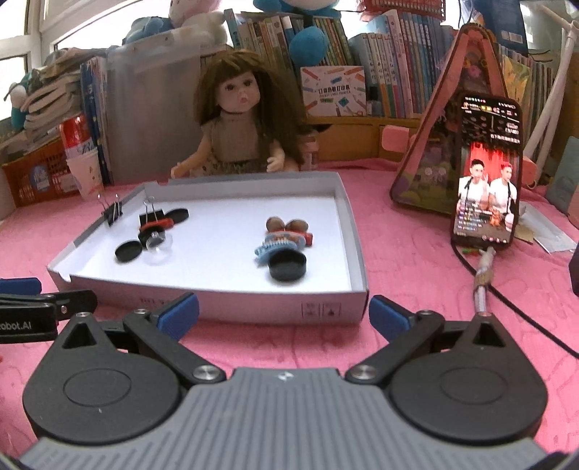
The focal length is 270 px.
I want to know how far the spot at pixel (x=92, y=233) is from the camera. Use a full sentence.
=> The spot at pixel (x=92, y=233) lies at roughly 10.6 inches from the camera.
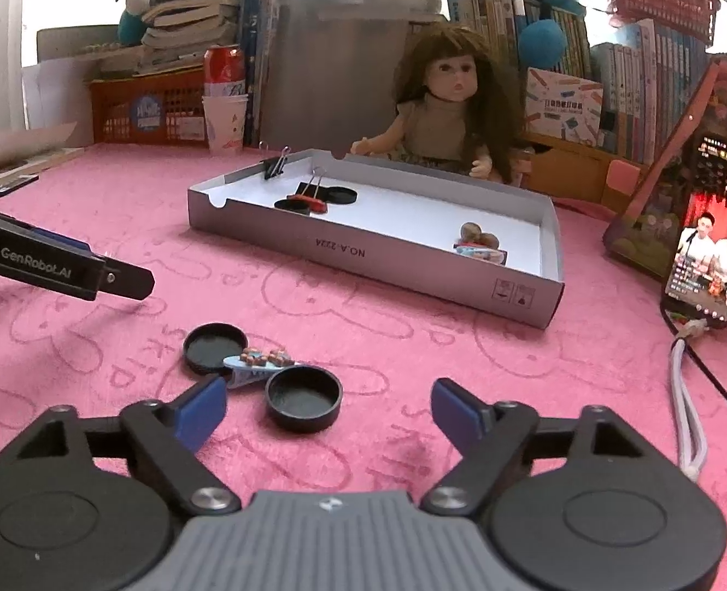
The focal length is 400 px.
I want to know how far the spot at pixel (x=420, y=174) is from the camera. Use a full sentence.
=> The spot at pixel (x=420, y=174) lies at roughly 17.9 inches from the camera.
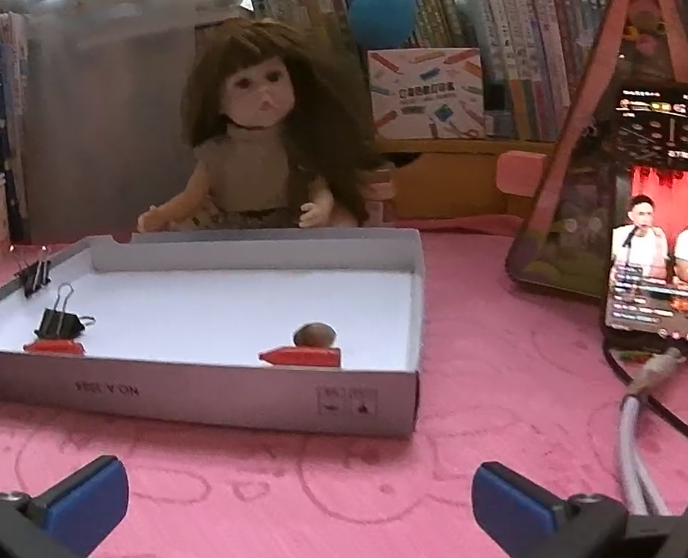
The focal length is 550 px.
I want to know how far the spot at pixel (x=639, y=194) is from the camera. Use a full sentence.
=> The spot at pixel (x=639, y=194) lies at roughly 12.1 inches from the camera.
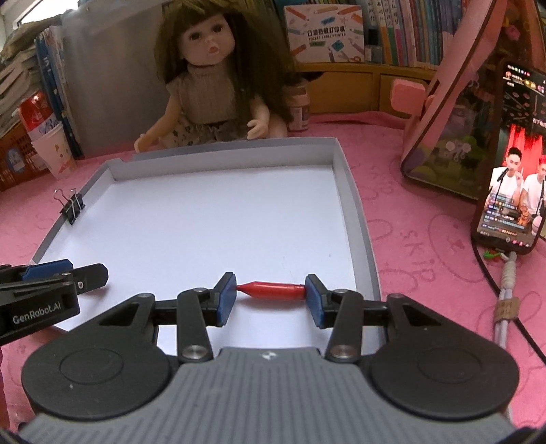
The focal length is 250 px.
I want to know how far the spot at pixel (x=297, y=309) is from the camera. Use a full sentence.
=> The spot at pixel (x=297, y=309) lies at roughly 6.3 inches from the camera.
